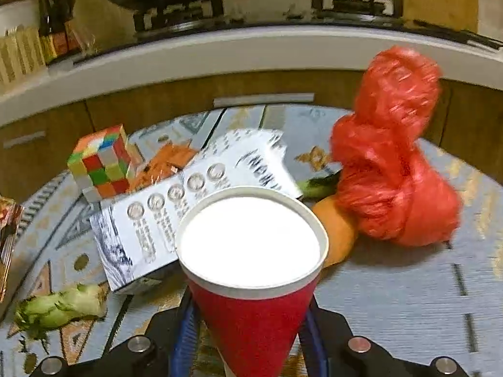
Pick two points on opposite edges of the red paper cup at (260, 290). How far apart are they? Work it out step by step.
Actual span ≈ 4.3 cm
Edges: (180, 263), (307, 307)
Span in the image = √((307 − 180)² + (307 − 263)²) = 134 px
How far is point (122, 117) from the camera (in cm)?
43.7
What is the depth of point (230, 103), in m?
0.41
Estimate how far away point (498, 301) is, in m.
0.14
